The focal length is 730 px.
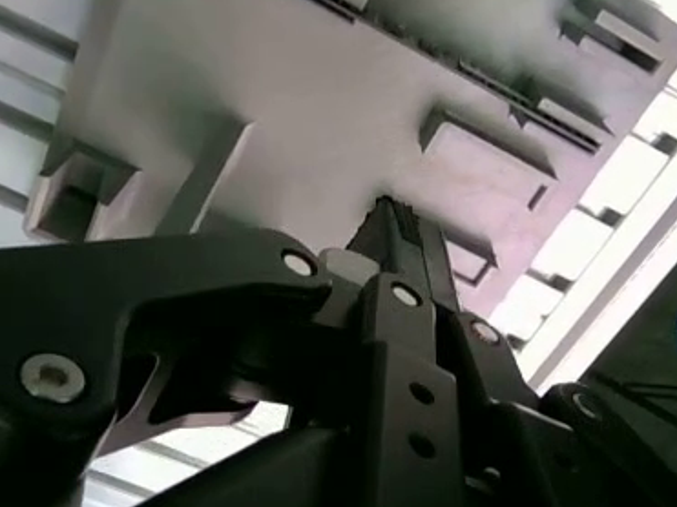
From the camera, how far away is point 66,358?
3.11 inches

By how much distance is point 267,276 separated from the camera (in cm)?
11.2

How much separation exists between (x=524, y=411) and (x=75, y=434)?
6.2 cm

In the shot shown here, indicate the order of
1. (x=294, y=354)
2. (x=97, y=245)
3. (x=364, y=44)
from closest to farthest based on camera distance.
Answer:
(x=97, y=245), (x=294, y=354), (x=364, y=44)

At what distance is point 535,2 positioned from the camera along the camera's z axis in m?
0.281

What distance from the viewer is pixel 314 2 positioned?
0.860ft

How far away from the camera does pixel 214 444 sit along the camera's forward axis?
413 millimetres

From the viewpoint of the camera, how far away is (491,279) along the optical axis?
0.340 metres

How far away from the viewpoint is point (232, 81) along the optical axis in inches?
11.85

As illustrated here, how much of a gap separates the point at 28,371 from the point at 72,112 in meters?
0.261

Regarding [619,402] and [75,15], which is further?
[619,402]

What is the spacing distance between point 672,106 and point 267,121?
0.558 feet

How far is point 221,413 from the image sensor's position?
113 mm

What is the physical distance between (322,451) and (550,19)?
24.3 cm

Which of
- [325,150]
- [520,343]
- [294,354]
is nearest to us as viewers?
[294,354]

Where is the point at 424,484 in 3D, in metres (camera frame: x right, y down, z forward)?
(0.010, 0.026, 0.079)

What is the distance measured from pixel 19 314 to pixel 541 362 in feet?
1.063

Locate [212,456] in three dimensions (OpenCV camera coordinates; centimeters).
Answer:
(-7.3, 11.9, 41.7)

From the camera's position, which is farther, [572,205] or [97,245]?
[572,205]

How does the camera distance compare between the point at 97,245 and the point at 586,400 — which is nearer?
the point at 97,245

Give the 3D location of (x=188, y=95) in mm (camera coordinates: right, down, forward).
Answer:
(-62, -65, 305)

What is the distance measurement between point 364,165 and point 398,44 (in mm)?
53

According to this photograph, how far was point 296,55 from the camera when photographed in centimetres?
29.4
